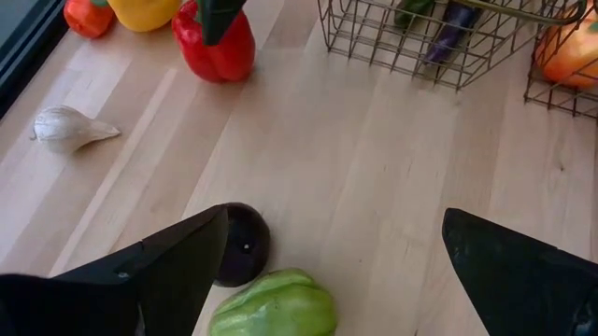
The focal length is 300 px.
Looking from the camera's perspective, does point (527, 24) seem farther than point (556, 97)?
Yes

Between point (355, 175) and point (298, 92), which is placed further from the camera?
point (298, 92)

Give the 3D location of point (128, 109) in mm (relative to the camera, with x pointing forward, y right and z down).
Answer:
(329, -189, -68)

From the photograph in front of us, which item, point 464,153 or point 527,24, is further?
point 527,24

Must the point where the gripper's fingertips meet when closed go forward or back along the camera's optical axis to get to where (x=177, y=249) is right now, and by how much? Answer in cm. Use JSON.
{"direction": "back", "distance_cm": 3.1}

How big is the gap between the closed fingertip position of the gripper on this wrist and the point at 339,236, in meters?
0.181

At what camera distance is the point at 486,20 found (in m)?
0.360

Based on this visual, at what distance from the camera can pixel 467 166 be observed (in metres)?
0.304

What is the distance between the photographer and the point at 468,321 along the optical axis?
0.852ft

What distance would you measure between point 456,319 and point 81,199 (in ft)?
1.212

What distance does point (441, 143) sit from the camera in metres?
0.312

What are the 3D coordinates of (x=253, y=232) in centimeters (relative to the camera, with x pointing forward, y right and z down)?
(24.3, -3.9, 4.9)

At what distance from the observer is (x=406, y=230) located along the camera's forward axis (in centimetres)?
28.5

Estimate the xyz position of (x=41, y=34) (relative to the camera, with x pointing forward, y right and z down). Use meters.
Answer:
(0.347, -0.301, -0.159)

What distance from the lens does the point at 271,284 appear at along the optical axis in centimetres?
22.6

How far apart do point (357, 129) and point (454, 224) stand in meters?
0.230

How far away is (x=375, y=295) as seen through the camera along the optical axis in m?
0.267

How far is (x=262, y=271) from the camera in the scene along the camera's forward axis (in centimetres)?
27.4

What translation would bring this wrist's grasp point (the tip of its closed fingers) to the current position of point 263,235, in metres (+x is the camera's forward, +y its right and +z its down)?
(0.142, -0.041, 0.034)

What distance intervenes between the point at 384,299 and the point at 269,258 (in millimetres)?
109

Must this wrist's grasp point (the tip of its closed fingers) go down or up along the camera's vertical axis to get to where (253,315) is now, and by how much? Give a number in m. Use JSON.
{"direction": "down", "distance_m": 0.085}

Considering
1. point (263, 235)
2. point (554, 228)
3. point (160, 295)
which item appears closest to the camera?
point (160, 295)

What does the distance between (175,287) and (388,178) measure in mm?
253

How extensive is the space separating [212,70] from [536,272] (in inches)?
11.62

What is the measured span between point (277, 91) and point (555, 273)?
303 mm

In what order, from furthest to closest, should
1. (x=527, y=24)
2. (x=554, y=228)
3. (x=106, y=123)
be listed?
1. (x=527, y=24)
2. (x=106, y=123)
3. (x=554, y=228)

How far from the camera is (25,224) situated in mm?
291
